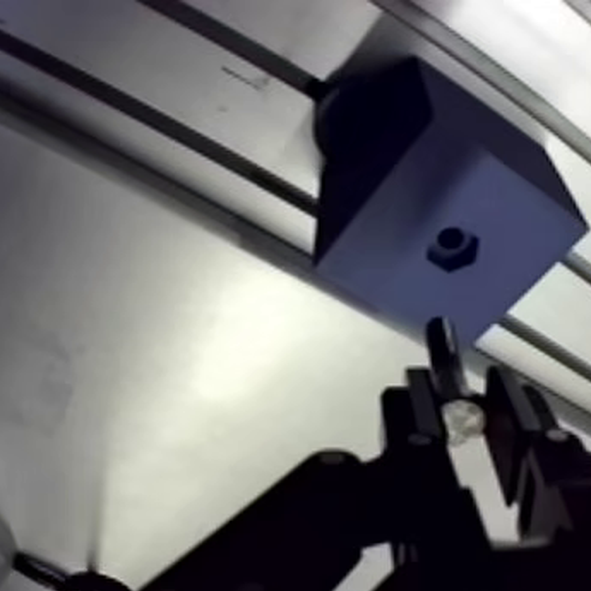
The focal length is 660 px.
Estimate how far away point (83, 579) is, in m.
0.520
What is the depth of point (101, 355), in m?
0.351
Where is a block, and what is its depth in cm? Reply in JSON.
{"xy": [492, 179], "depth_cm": 21.6}
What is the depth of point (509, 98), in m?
0.270
